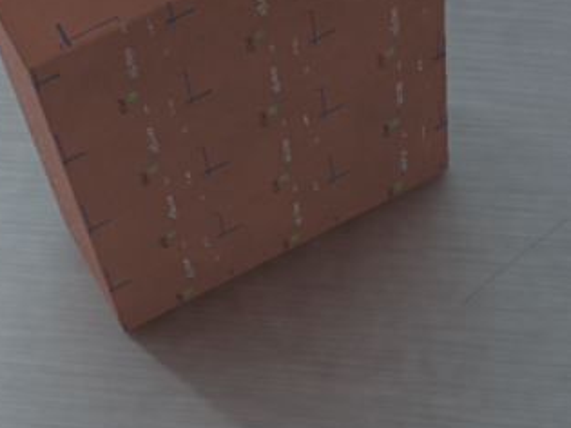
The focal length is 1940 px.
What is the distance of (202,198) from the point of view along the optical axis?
0.79 metres

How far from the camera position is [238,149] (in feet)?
2.54

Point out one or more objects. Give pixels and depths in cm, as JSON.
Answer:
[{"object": "box", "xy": [223, 53], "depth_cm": 71.6}]

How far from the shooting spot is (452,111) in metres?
0.89

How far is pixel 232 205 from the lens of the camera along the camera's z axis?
0.81m
